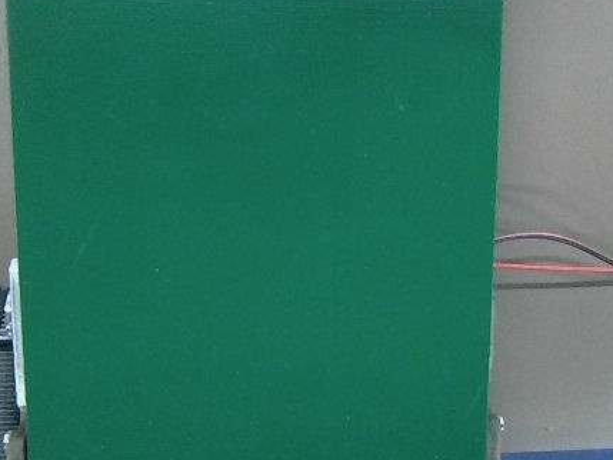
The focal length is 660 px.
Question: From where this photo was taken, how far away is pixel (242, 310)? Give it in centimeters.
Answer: About 20.8 cm

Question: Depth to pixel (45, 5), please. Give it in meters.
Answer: About 0.195 m

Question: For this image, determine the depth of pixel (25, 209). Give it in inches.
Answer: About 7.8 in

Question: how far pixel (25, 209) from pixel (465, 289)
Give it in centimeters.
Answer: About 13.8 cm

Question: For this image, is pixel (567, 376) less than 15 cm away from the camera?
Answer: No

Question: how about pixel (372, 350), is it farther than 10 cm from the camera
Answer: Yes

